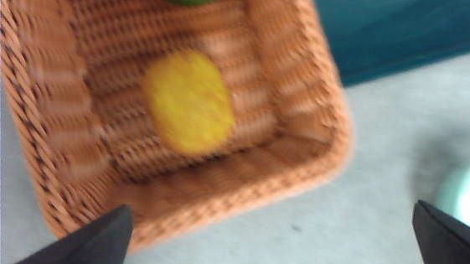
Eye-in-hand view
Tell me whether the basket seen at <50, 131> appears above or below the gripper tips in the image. The basket seen at <50, 131> appears above the gripper tips in the image.
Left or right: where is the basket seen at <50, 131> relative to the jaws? Going by the photo, left.
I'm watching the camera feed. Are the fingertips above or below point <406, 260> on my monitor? The fingertips appear above point <406, 260> in the 2D image.
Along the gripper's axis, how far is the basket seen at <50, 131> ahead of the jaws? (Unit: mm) That'd be 101 millimetres.
